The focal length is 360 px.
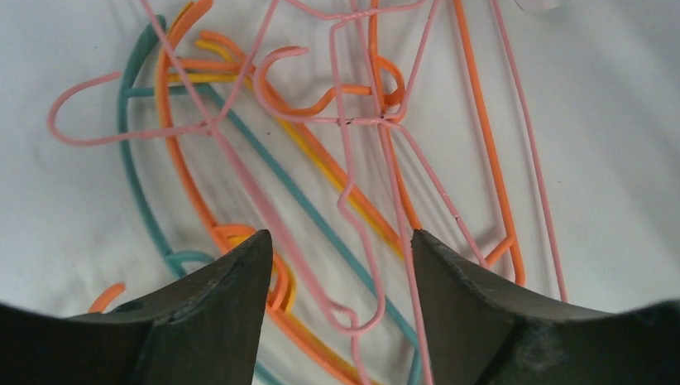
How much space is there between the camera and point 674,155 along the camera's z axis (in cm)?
30.4

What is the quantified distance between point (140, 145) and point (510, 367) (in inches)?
10.97

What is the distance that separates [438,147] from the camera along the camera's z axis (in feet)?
0.937

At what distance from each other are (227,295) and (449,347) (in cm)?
6.2

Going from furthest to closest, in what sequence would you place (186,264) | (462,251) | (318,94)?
(318,94)
(462,251)
(186,264)

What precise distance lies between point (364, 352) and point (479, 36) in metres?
0.285

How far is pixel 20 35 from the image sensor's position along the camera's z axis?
0.282 m

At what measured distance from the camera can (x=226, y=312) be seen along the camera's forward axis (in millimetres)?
92

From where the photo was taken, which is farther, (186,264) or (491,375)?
(186,264)

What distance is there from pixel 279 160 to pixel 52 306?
0.579 feet

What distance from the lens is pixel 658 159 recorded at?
302mm

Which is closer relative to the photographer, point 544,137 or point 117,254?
point 117,254

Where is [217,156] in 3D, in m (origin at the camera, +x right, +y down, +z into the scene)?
(-0.092, -0.027, 0.267)

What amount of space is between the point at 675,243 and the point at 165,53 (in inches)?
16.71

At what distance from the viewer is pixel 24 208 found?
24.7 centimetres

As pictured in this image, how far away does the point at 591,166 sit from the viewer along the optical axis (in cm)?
29.4

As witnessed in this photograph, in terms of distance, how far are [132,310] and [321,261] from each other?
0.186m

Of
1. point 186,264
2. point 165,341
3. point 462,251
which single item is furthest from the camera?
point 462,251

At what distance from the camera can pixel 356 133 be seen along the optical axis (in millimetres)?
282

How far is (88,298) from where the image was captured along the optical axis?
23.5cm

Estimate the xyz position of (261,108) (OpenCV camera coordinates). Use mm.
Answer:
(-61, -66, 280)

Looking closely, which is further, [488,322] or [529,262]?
[529,262]

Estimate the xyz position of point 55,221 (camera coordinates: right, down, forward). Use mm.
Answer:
(-196, 20, 246)
